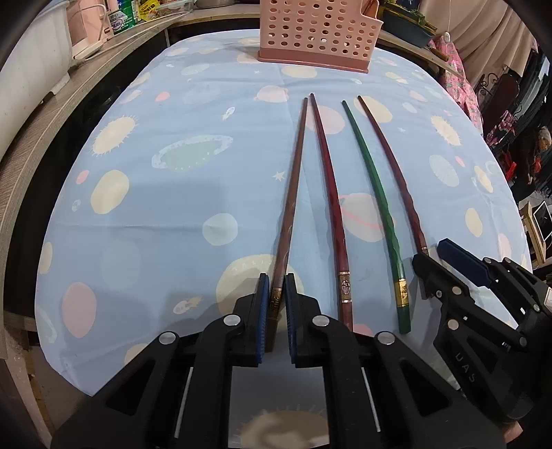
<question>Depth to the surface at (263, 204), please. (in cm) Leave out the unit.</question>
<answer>15.0</answer>
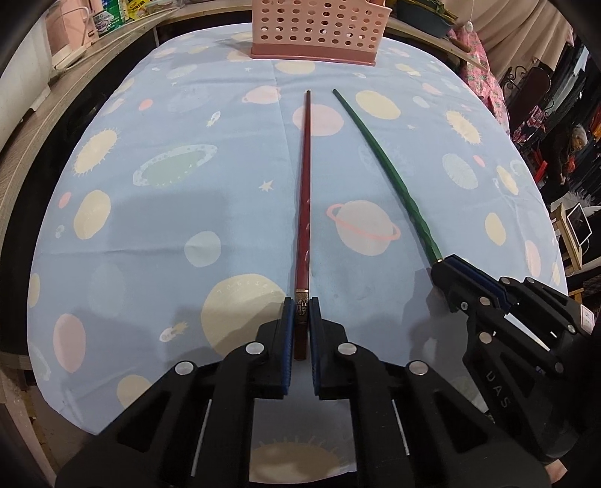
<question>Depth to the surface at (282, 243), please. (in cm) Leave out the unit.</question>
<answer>14.2</answer>
